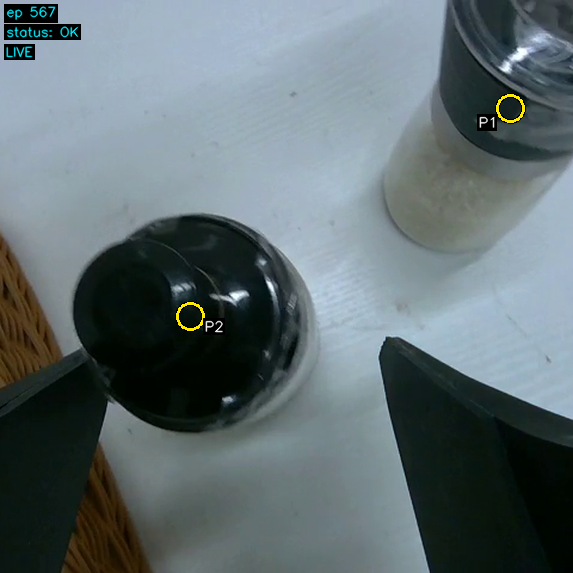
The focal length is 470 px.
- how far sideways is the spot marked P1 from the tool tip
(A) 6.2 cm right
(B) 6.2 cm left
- A
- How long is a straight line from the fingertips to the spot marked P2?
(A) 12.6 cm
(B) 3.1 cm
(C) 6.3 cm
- C
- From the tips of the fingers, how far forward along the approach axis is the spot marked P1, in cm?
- 1.8 cm
